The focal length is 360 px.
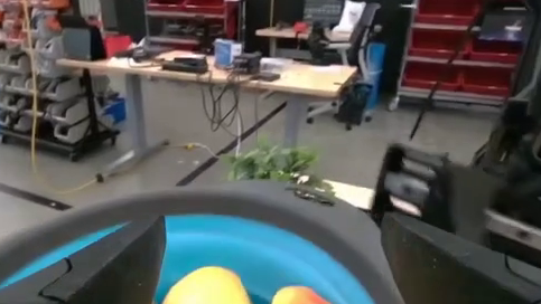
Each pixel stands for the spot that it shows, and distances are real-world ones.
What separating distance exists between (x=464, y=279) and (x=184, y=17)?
16.677 ft

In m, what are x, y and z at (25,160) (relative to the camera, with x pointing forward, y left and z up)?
(2.536, 1.812, -0.061)

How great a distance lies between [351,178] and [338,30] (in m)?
1.89

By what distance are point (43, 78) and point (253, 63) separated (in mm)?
1617

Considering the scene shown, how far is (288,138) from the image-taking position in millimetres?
2259

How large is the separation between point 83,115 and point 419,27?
3374 mm

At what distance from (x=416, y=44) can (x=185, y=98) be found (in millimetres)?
2520

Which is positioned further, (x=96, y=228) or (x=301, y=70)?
(x=301, y=70)

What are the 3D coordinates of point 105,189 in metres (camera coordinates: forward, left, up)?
(2.293, 1.081, -0.246)

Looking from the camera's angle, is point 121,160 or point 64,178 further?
point 121,160

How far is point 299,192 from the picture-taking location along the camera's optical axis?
21.7 centimetres

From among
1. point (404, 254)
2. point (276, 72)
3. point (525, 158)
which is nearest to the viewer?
point (404, 254)

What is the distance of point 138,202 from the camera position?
0.649 feet

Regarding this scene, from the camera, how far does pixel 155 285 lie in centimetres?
9.4

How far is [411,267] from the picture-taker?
9.3 cm

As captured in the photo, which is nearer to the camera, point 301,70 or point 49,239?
point 49,239

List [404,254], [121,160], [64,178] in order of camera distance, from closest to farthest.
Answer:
[404,254] → [64,178] → [121,160]

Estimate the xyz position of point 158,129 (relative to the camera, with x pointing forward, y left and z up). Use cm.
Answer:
(313.5, 98.6, 19.9)

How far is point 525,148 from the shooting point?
8.13 inches

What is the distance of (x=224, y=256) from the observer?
0.20 metres

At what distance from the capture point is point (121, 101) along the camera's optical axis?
10.418ft

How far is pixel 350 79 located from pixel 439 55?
2.45 m

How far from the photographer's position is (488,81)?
3.89 m
